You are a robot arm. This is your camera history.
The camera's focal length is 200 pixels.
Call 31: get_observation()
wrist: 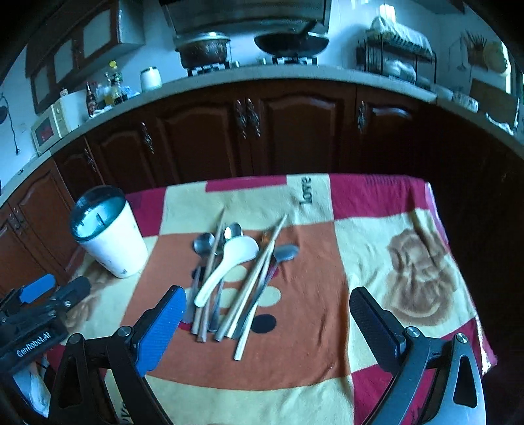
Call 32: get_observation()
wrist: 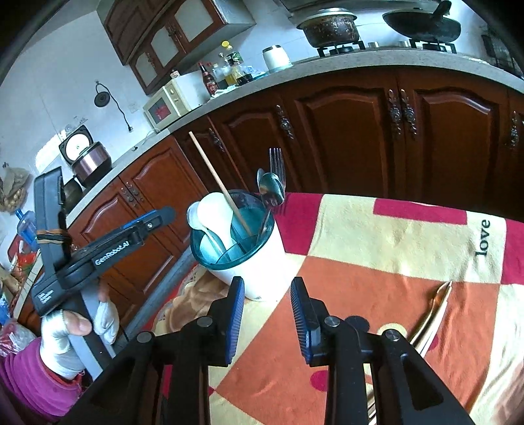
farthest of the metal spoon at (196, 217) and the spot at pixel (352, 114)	the spot at pixel (352, 114)
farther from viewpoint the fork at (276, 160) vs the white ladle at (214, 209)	the white ladle
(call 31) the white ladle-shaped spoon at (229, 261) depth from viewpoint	300 millimeters
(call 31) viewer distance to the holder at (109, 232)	239 millimeters
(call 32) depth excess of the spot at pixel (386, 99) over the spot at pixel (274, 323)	185 millimeters
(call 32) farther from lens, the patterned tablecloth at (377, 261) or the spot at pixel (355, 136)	the spot at pixel (355, 136)
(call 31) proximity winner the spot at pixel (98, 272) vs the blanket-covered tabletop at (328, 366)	the blanket-covered tabletop at (328, 366)
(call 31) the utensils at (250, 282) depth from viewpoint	276 millimeters
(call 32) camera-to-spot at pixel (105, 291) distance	143 millimeters
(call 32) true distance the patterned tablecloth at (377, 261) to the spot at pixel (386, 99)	495 millimeters
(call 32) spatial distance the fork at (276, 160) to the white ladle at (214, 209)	130 millimeters
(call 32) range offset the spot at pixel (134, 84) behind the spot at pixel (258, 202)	976 millimeters
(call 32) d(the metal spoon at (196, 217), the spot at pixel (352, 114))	571 millimeters
